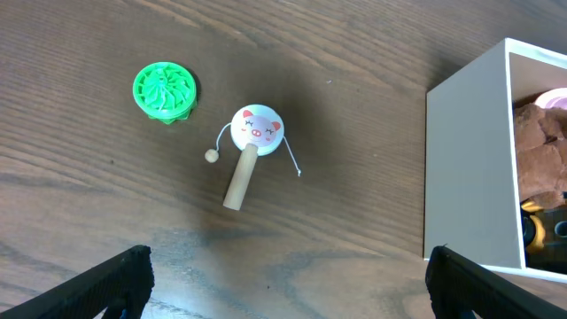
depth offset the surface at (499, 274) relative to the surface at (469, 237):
6.5 centimeters.
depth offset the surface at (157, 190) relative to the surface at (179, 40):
-4.0 centimeters.
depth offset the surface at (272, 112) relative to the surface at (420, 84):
-5.7 centimeters.
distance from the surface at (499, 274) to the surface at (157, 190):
34.5 centimeters.
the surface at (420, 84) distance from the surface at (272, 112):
18.4 centimeters.
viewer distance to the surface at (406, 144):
31.0 centimeters.
